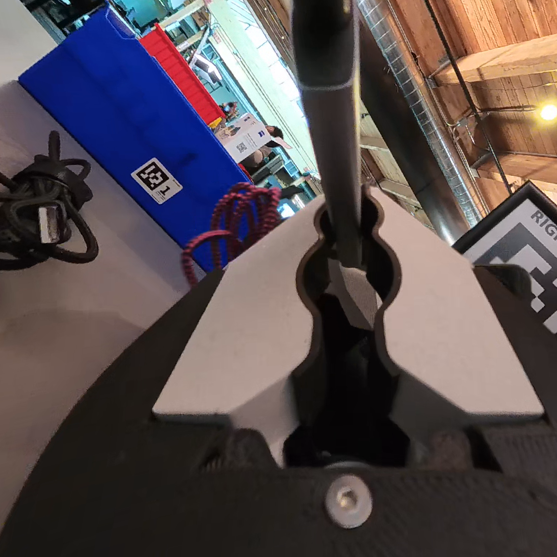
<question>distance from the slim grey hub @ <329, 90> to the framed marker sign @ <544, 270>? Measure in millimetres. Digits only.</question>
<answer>706</answer>
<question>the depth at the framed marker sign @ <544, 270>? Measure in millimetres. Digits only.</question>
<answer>604</answer>
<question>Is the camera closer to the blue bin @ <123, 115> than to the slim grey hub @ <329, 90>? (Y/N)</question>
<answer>N</answer>
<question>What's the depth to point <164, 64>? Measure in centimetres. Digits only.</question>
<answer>158.6</answer>
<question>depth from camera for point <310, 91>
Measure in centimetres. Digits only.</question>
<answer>6.8</answer>
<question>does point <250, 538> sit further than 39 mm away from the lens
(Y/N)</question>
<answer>Y</answer>
